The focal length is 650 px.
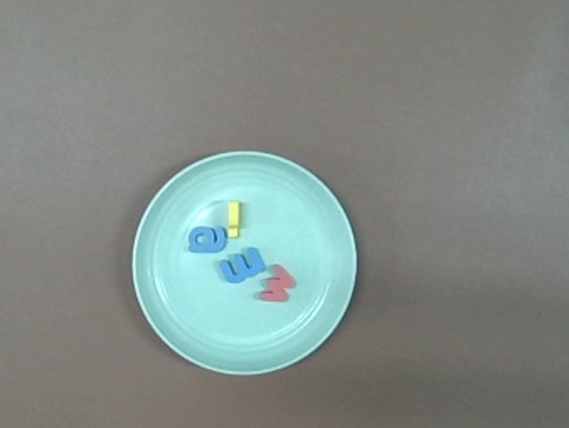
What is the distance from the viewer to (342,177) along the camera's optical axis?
0.613m

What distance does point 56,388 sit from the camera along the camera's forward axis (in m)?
0.589

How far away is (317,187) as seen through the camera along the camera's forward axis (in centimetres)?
58.7

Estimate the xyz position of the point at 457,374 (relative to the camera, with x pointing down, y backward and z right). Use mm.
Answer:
(156, -632, 167)

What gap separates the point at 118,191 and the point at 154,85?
0.327ft

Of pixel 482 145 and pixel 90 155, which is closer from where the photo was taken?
pixel 90 155

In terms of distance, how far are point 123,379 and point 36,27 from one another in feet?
1.073

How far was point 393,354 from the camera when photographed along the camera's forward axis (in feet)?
2.047

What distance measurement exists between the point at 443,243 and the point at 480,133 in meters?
0.105

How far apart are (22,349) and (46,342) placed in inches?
0.92

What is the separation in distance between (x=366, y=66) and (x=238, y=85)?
11.7 cm

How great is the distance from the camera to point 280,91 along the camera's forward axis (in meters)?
0.605

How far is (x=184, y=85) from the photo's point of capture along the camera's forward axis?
1.952ft

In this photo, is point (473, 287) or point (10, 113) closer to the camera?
point (10, 113)

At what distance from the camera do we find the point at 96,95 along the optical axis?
58.6 centimetres

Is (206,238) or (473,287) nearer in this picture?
(206,238)

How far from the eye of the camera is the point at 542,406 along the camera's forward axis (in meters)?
0.643

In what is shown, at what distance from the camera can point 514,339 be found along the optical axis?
63.7 cm

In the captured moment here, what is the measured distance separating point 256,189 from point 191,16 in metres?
0.163

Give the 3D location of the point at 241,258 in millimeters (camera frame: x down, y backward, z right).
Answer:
(41, -596, -40)

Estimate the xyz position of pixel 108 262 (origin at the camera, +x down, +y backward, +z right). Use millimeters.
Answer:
(44, -591, -162)
